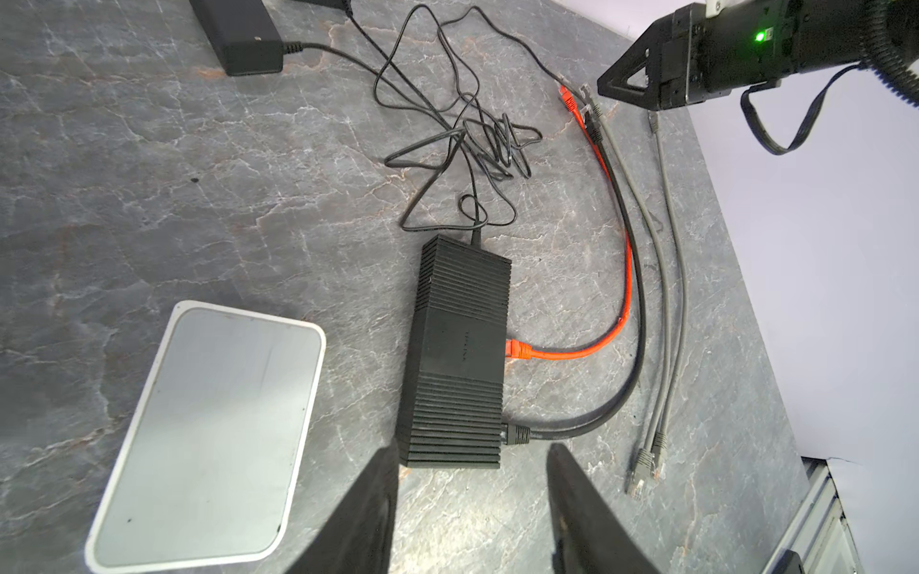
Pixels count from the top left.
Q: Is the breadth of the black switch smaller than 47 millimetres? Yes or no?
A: no
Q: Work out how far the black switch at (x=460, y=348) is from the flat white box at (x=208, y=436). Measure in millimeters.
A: 137
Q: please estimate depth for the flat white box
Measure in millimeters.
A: 150
